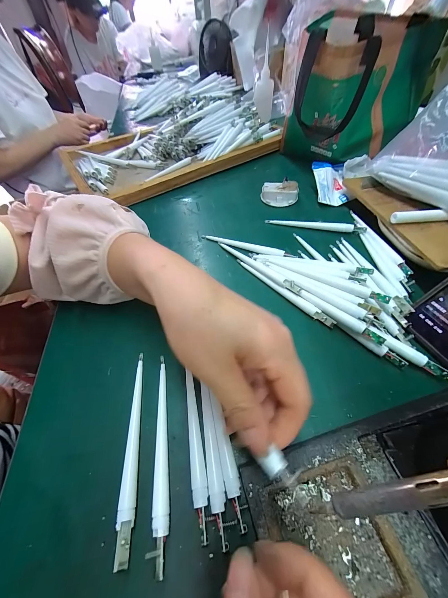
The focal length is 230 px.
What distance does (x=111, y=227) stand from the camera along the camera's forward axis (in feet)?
0.675

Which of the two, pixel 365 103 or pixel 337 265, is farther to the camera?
pixel 365 103

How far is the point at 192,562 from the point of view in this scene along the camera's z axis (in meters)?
0.145

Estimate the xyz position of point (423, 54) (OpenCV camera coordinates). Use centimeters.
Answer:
(31.1, -38.1, 35.2)

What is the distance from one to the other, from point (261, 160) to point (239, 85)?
2.154 ft

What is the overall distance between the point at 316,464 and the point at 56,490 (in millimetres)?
196

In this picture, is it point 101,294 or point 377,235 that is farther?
point 377,235

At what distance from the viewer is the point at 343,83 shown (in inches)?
13.34

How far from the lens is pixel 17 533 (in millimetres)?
156

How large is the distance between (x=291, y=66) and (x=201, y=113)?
305 millimetres

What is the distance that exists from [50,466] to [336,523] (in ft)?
0.709

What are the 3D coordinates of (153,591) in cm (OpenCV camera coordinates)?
(-4.4, 18.1, 13.9)

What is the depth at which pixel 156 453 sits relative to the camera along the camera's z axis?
0.181m

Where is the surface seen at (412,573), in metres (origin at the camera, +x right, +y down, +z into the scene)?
(0.108, 0.158, 0.130)

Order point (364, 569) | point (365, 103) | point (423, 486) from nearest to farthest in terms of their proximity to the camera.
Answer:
1. point (423, 486)
2. point (364, 569)
3. point (365, 103)

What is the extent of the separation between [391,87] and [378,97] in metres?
0.024

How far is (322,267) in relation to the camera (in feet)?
0.883

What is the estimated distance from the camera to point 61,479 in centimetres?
17.4

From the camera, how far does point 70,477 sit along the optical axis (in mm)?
175

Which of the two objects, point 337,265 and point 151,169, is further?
point 151,169

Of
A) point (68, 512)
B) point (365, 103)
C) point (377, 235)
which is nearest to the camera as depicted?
point (68, 512)

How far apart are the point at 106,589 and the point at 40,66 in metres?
2.497

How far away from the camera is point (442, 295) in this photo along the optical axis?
8.30 inches
